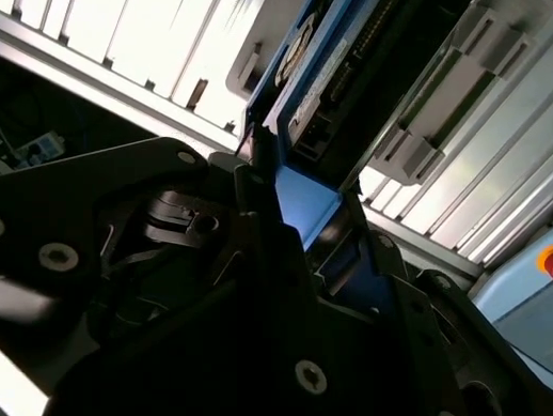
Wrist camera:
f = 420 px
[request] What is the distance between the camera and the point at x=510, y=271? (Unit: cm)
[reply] Roughly 43.5 centimetres.
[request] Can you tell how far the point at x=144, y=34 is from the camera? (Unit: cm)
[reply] Roughly 34.9 centimetres.
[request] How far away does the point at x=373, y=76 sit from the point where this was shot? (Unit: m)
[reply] Roughly 0.124 metres.
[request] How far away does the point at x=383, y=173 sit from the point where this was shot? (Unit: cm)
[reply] Roughly 40.6 centimetres.
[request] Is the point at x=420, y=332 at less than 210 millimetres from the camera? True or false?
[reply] True.
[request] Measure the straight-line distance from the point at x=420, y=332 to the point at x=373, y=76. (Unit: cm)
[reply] Roughly 7.4 centimetres.
